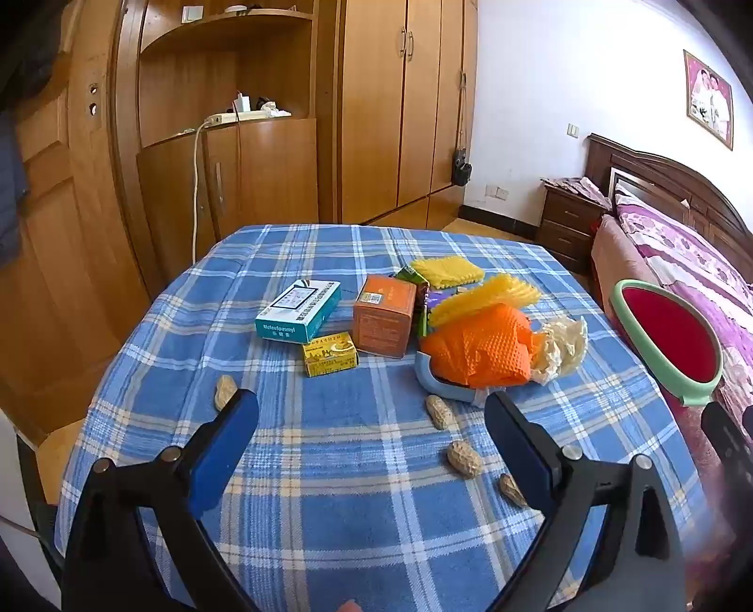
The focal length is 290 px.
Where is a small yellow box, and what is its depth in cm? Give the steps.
Pixel: (330, 353)
Endpoints: (304, 360), (355, 348)
Apparent span = √((355 − 304)² + (360 − 348)²) = 52 px
Actual span ≈ 4.1 cm
Depth = focal length × actual span ÷ apparent span = 290 × 4.1 ÷ 52 = 22.9 cm
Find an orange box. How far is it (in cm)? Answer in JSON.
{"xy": [382, 309], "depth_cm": 21.4}
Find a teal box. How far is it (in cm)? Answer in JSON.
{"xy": [299, 311], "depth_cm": 23.6}
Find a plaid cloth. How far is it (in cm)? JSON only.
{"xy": [343, 500], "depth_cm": 14.4}
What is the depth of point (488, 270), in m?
0.378
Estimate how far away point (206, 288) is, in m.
0.306
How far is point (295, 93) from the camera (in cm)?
70.9
